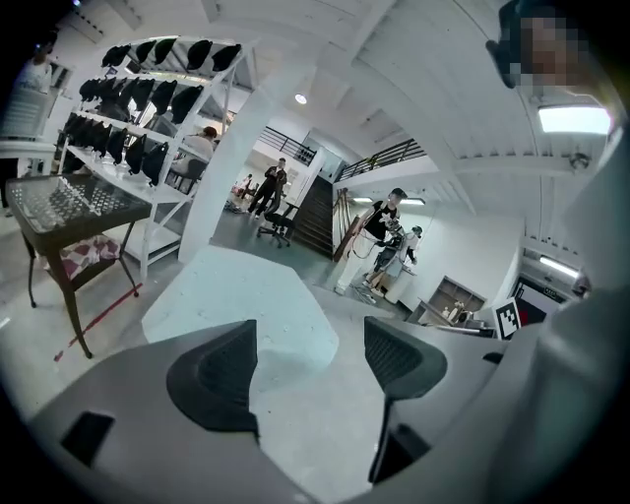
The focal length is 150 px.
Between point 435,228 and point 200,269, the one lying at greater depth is point 435,228.
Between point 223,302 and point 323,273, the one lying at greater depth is point 323,273.
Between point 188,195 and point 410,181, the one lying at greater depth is point 410,181.
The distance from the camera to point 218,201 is 1.3 metres.
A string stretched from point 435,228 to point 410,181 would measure 1.2 metres.
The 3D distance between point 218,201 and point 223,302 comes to 1.3 metres.
